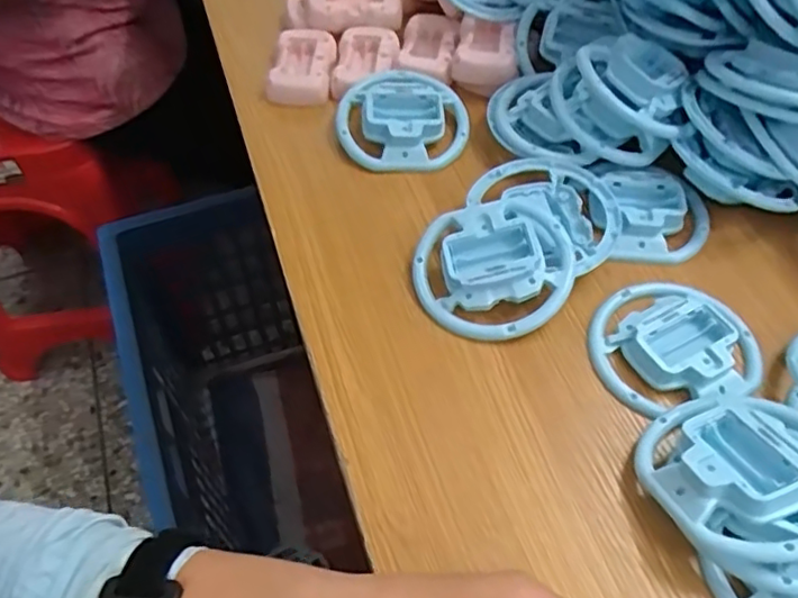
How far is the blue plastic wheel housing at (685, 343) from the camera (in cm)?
41.4
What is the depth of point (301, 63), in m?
0.558
